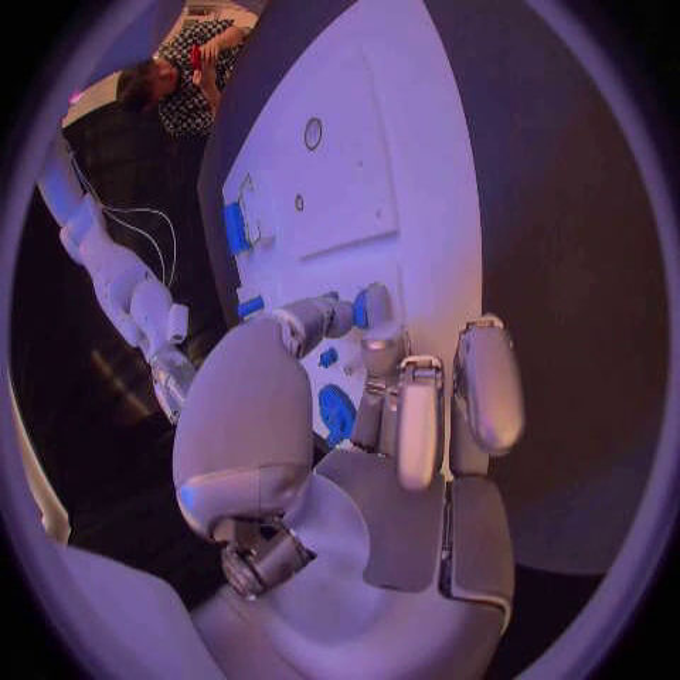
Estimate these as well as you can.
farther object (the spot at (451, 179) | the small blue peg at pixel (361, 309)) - the small blue peg at pixel (361, 309)
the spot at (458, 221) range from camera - 0.087 m
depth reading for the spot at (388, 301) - 0.127 m
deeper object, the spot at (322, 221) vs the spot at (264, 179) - the spot at (264, 179)
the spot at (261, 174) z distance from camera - 0.176 m
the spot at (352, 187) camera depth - 0.116 m
